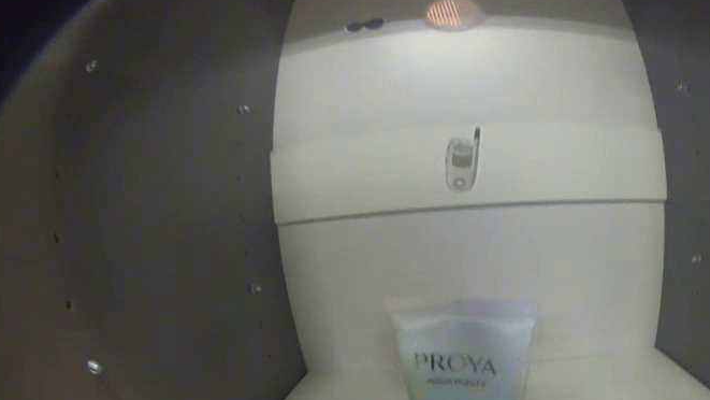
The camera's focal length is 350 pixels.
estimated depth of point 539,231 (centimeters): 24.4
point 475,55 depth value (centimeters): 27.8
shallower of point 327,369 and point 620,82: point 620,82
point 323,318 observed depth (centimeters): 29.6
